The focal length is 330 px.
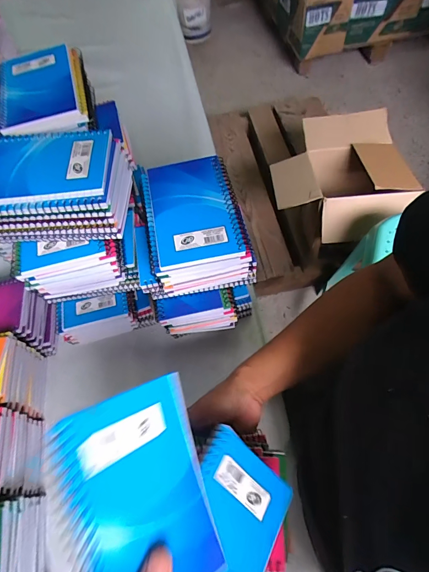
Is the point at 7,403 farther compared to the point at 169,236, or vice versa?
the point at 7,403

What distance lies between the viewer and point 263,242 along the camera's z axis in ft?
4.302

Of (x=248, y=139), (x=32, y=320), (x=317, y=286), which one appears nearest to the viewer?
(x=32, y=320)

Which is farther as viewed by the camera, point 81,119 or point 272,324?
point 272,324

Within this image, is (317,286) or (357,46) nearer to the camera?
(317,286)

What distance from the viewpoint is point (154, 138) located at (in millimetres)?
919

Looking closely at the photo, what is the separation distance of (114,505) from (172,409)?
0.205ft

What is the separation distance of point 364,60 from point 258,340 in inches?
91.85

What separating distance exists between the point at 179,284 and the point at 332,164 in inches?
42.64

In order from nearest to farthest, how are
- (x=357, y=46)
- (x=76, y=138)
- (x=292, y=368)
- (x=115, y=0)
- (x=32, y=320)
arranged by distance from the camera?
(x=76, y=138)
(x=292, y=368)
(x=32, y=320)
(x=115, y=0)
(x=357, y=46)

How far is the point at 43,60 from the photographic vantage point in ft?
1.224

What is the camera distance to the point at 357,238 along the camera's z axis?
3.323 ft

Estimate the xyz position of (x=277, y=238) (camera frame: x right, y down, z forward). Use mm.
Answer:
(254, -192, 1299)

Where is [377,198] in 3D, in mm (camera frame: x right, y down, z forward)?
(481, -258, 951)

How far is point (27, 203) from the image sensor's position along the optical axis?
282mm

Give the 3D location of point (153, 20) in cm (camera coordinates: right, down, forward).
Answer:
(-18.3, -79.8, 95.8)

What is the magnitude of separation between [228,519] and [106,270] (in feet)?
0.803

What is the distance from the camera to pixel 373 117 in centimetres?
109.1

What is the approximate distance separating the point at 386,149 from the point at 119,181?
1.172 meters

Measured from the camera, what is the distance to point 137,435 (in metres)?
0.209

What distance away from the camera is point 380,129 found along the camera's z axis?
110.0 centimetres

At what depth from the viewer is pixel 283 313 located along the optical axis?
139.8 cm

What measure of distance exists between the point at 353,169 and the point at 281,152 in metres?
0.411
